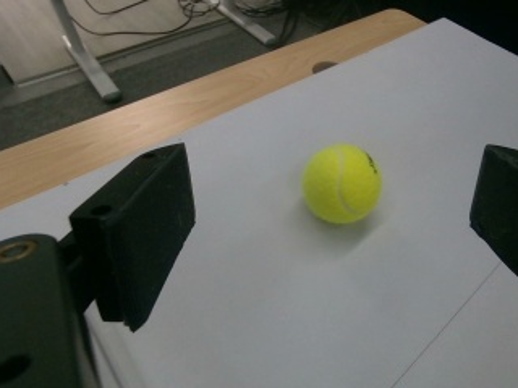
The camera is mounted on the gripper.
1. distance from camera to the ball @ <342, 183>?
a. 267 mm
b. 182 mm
a
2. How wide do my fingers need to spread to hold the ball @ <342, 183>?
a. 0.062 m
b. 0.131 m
a
